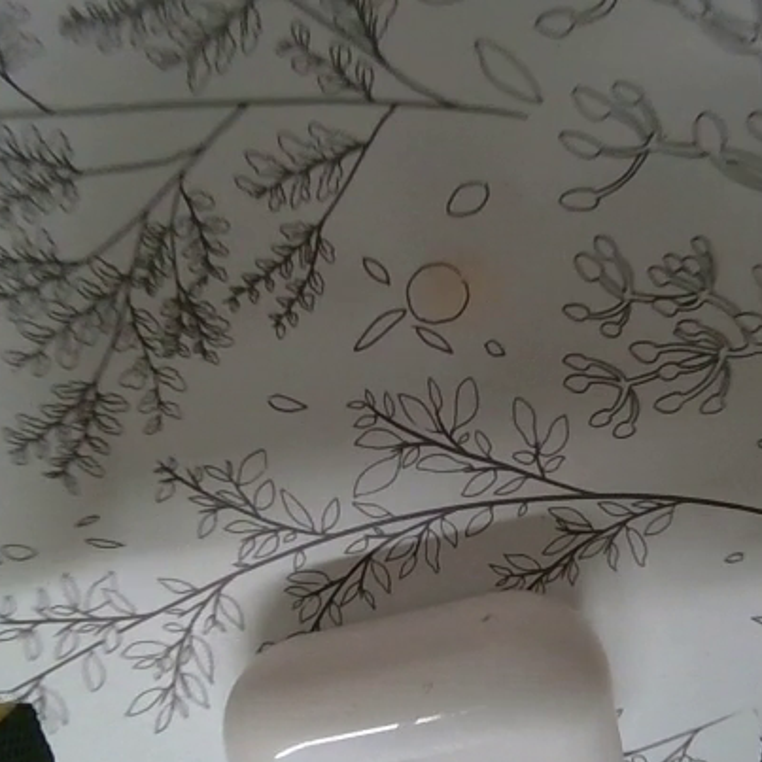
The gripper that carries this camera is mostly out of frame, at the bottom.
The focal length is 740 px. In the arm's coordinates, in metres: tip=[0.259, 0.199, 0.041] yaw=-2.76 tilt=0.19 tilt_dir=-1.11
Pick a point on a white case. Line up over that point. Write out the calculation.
White case: pixel (424, 742)
Where the gripper would land: (409, 669)
Gap right in the picture ≈ 0.003 m
Gap up in the picture ≈ -0.010 m
Picture right, in the arm's axes = (cos(yaw), sin(yaw)) = (cos(-2.76), sin(-2.76)) = (-0.928, -0.372)
Picture up, in the arm's axes = (-sin(yaw), cos(yaw)) = (0.372, -0.928)
Move = gap right · picture right + gap up · picture up = 0.003 · (-0.928, -0.372) + (-0.010) · (0.372, -0.928) = (-0.007, 0.008) m
Target = tip + move = (0.259, 0.199) + (-0.007, 0.008) = (0.252, 0.207) m
Length of the move = √((-0.007)² + 0.008²) = 0.011 m
Lined up to begin with (within 0.02 m)? 0.011 < 0.02, so yes
